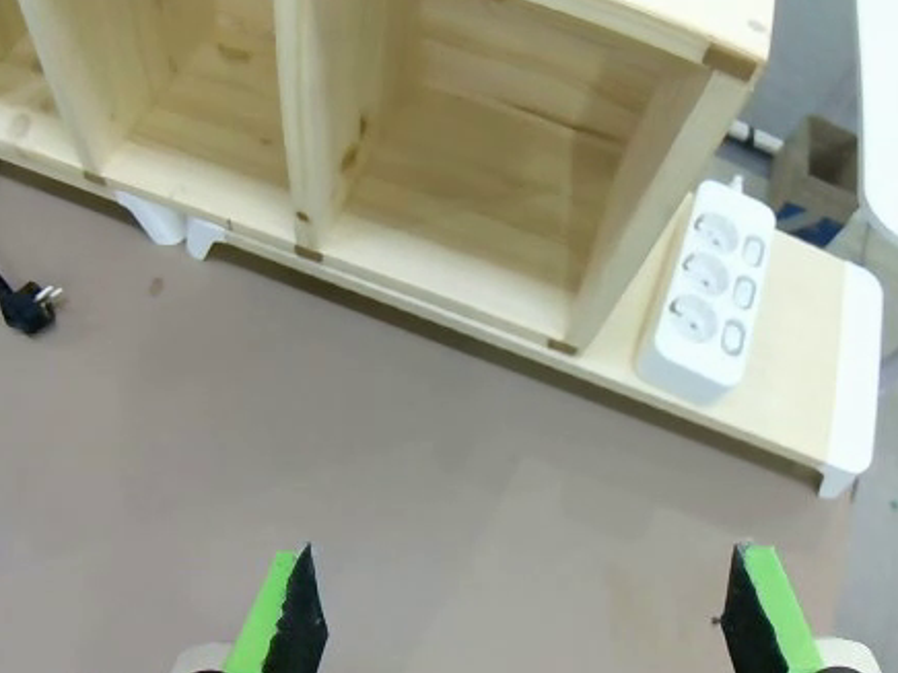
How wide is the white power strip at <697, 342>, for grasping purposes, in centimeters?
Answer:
around 7.3 cm
